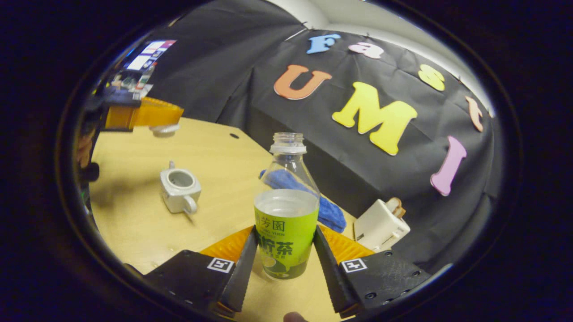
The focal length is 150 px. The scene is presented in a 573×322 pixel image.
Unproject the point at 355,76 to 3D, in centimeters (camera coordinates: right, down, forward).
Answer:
(38.9, -58.3, 62.2)

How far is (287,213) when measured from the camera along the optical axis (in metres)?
0.102

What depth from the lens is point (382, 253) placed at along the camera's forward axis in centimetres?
6.0

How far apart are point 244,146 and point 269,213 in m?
0.663

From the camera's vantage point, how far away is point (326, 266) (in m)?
0.076

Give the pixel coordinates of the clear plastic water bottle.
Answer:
(286,215)

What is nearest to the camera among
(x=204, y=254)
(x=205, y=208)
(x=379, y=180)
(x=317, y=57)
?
(x=204, y=254)

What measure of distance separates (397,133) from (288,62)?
3.116 feet

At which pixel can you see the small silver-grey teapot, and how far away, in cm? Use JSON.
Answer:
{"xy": [180, 190], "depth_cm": 16.9}

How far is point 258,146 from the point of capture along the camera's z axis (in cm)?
79.9

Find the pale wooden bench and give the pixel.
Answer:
[134, 224]

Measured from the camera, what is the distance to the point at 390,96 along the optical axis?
52.6 centimetres

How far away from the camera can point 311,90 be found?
2.421 ft

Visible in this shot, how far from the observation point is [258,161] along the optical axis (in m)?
0.622

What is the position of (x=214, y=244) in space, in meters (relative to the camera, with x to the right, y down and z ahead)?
(-0.059, 0.072, 0.086)

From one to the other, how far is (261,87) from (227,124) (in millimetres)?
404

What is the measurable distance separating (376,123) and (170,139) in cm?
86.3

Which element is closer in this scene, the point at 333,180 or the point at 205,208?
the point at 205,208

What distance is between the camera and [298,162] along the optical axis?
0.392 ft
